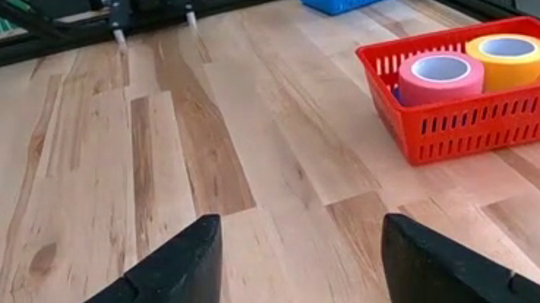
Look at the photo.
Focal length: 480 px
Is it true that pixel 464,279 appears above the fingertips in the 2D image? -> no
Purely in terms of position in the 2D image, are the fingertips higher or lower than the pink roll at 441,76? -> lower
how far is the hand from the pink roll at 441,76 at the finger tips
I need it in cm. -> 28.4 centimetres
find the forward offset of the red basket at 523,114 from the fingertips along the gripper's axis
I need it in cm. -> 22.3 centimetres
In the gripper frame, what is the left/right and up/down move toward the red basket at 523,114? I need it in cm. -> right: 17.2 centimetres, down: 3.6 centimetres
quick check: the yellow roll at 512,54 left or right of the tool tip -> right
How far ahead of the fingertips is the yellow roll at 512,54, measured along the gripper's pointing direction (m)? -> 0.271 metres
